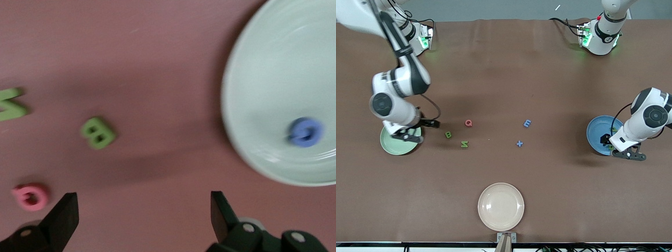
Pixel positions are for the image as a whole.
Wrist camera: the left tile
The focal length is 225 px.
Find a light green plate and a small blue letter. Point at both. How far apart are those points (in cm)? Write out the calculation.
Light green plate: at (285, 78), depth ≈ 21.6 cm
Small blue letter: at (305, 131), depth ≈ 22.6 cm
Difference across the image ≈ 5.8 cm
Depth difference = 22.6 - 21.6 = 1.0 cm
Distance = √(difference across the image² + depth difference²) = √(5.8² + 1.0²) = 5.9 cm
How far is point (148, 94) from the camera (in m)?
0.224
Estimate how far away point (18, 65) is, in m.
0.216
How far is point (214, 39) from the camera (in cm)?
20.9
